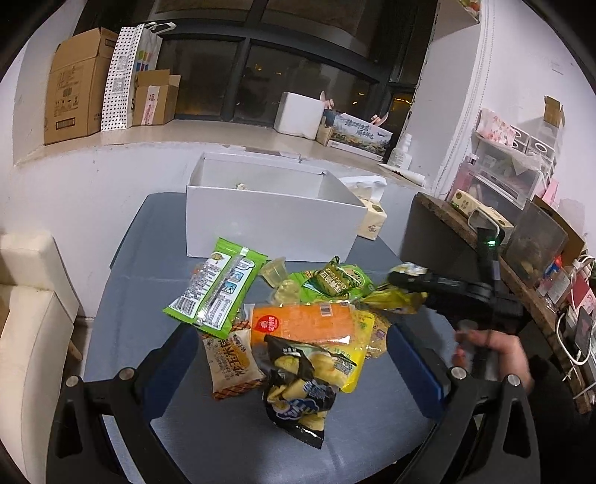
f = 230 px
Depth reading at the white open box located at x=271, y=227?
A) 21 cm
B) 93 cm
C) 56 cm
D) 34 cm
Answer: D
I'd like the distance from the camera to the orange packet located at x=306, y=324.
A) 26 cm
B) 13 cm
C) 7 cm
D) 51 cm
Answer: A
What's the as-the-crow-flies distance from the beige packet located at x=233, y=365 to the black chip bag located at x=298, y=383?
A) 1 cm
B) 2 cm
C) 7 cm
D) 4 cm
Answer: C
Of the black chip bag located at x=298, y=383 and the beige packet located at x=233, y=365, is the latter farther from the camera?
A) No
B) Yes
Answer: B
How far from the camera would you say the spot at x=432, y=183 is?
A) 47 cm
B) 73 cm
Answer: B
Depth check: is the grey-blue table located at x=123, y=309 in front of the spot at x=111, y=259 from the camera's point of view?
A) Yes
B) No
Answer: A
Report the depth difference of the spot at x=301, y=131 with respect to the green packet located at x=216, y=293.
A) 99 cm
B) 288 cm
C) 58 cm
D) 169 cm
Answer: C
